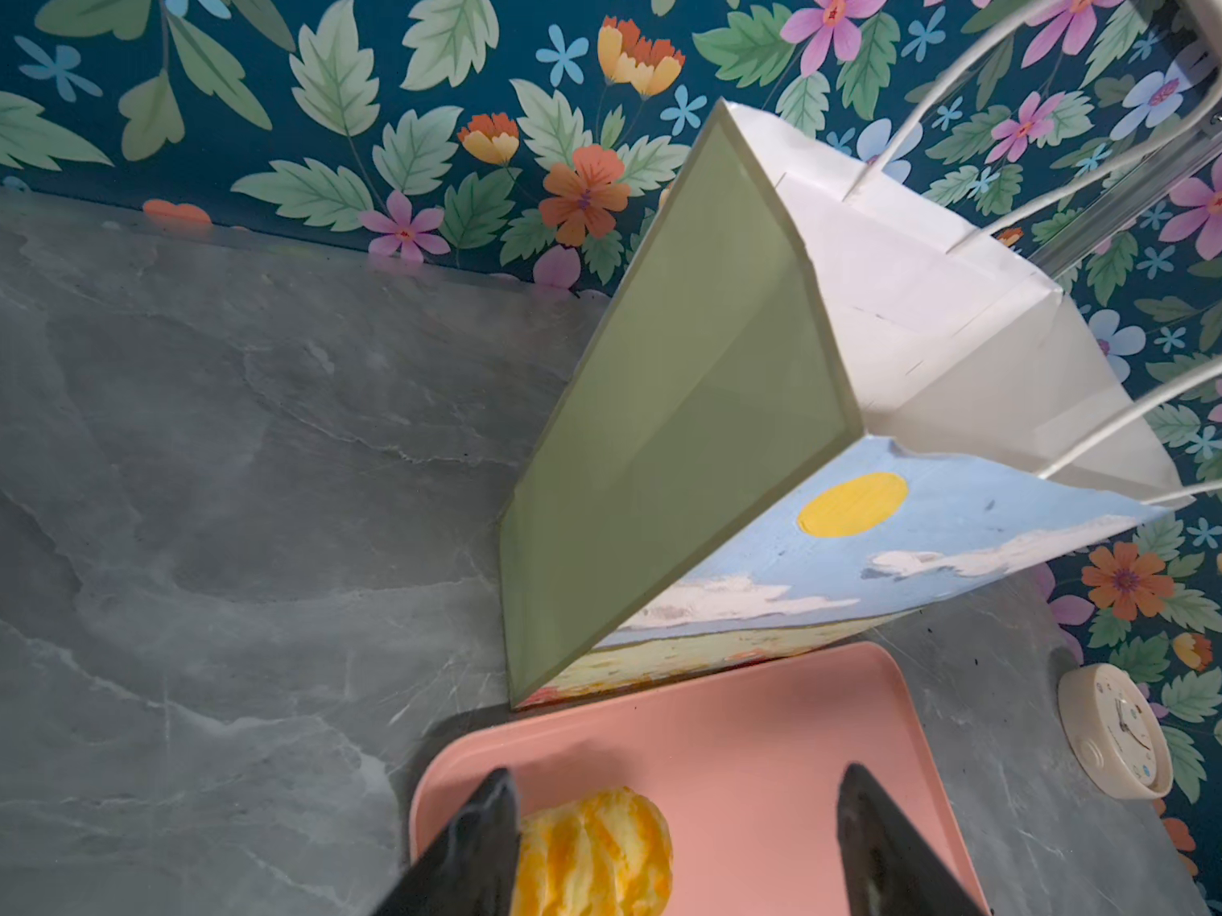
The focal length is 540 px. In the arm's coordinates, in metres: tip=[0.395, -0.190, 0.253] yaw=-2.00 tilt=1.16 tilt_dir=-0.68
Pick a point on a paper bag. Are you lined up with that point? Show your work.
Paper bag: pixel (695, 401)
Going straight down, the gripper lands at: (435, 869)
Error right in the picture ≈ 0.012 m
Error up in the picture ≈ 0.102 m
Picture right, in the arm's axes = (cos(yaw), sin(yaw)) = (cos(-2.00), sin(-2.00)) = (-0.416, -0.909)
Picture up, in the arm's axes = (-sin(yaw), cos(yaw)) = (0.909, -0.416)
Move = error right * picture right + error up * picture up = 0.012 * (-0.416, -0.909) + 0.102 * (0.909, -0.416) = (0.088, -0.053) m
New position = tip + move = (0.395, -0.190) + (0.088, -0.053) = (0.483, -0.243) m
Length of the move = sqrt(0.088^2 + (-0.053)^2) = 0.103 m
Lined up (within 0.02 m)? 0.103 >= 0.02, so no
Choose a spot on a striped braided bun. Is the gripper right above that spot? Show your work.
Striped braided bun: pixel (594, 870)
Going straight down, the gripper lands at: (435, 869)
Error right in the picture ≈ 0.062 m
Error up in the picture ≈ -0.001 m
Picture right, in the arm's axes = (cos(yaw), sin(yaw)) = (cos(-2.00), sin(-2.00)) = (-0.416, -0.909)
Picture up, in the arm's axes = (-sin(yaw), cos(yaw)) = (0.909, -0.416)
Move = error right * picture right + error up * picture up = 0.062 * (-0.416, -0.909) + (-0.001) * (0.909, -0.416) = (-0.027, -0.056) m
New position = tip + move = (0.395, -0.190) + (-0.027, -0.056) = (0.368, -0.246) m
Length of the move = sqrt((-0.027)^2 + (-0.056)^2) = 0.062 m
Lined up (within 0.02 m)? 0.062 >= 0.02, so no
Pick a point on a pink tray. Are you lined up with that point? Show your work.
Pink tray: pixel (745, 735)
Going straight down, the gripper lands at: (435, 869)
Error right in the picture ≈ 0.182 m
Error up in the picture ≈ 0.075 m
Picture right, in the arm's axes = (cos(yaw), sin(yaw)) = (cos(-2.00), sin(-2.00)) = (-0.416, -0.909)
Picture up, in the arm's axes = (-sin(yaw), cos(yaw)) = (0.909, -0.416)
Move = error right * picture right + error up * picture up = 0.182 * (-0.416, -0.909) + 0.075 * (0.909, -0.416) = (-0.008, -0.197) m
New position = tip + move = (0.395, -0.190) + (-0.008, -0.197) = (0.387, -0.387) m
Length of the move = sqrt((-0.008)^2 + (-0.197)^2) = 0.197 m
Lined up (within 0.02 m)? 0.197 >= 0.02, so no
